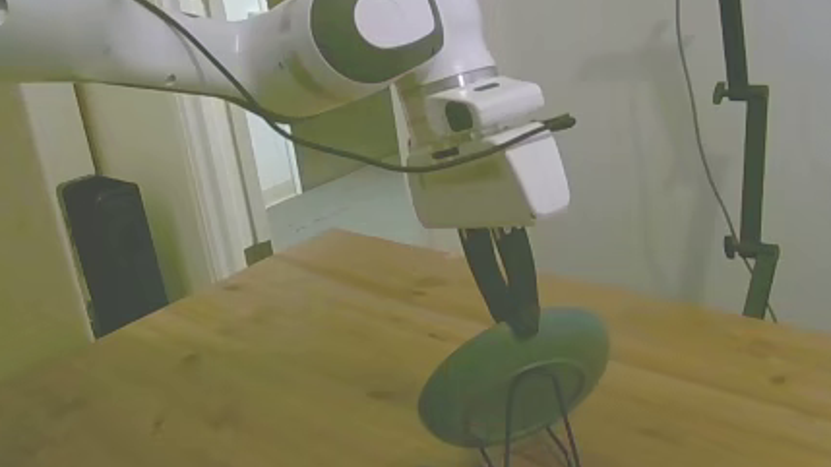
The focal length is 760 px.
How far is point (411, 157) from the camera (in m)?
0.703
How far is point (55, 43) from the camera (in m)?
0.427
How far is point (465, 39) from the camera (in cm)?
61.1
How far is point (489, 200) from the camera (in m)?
0.604
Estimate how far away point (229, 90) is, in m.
0.613
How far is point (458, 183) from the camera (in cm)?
64.1
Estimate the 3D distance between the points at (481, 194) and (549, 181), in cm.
7.1
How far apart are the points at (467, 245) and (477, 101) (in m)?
0.158
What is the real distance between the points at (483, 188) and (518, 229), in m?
0.044
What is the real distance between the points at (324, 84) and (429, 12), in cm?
9.5
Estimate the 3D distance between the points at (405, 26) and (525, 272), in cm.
22.4
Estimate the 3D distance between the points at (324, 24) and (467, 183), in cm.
18.1
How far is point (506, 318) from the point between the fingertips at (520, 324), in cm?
1.8
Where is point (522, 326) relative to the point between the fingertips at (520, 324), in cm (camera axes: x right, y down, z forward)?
-0.1, -0.5, -2.6
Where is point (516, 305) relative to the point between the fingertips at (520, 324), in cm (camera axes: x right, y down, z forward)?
-0.6, -2.2, -2.7
